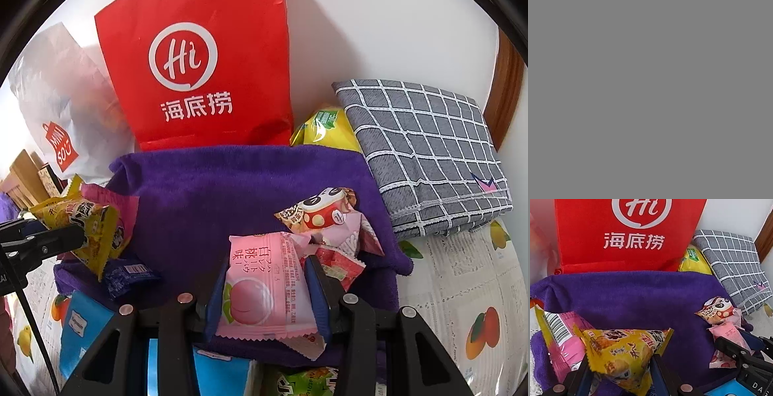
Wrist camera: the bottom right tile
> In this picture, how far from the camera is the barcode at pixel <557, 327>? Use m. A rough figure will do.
0.12 metres, roughly.
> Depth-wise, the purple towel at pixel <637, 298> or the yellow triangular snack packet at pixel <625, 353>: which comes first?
The nearer one is the yellow triangular snack packet.
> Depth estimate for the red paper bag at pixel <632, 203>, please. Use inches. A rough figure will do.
Looks like 7 inches.
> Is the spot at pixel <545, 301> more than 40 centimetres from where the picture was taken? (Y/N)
N.
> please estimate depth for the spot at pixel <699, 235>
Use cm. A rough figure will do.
It's about 36 centimetres away.
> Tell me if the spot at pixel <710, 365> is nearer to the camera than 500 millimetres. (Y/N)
Y.
